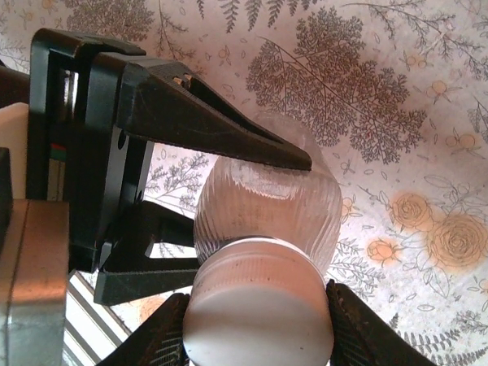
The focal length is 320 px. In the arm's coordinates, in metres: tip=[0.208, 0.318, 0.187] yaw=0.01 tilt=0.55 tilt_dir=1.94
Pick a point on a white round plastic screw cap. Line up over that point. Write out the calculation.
White round plastic screw cap: pixel (258, 305)
Where the gripper would land: (255, 304)
Gap right in the image ~ 0.004 m
Gap up in the image ~ 0.005 m
Image right, in the arm's axes = (cos(yaw), sin(yaw)) = (cos(0.01), sin(0.01)) = (1.000, 0.010)
Image up, in the arm's axes = (-sin(yaw), cos(yaw)) = (-0.010, 1.000)
Move = gap right * image right + gap up * image up = 0.004 * (1.000, 0.010) + 0.005 * (-0.010, 1.000) = (0.004, 0.005) m
Target = tip + move = (0.208, 0.318) + (0.004, 0.005) = (0.212, 0.323) m
Distance to move = sqrt(0.004**2 + 0.005**2) = 0.006 m
Lined up to begin with (within 0.02 m)? 0.006 < 0.02, so yes
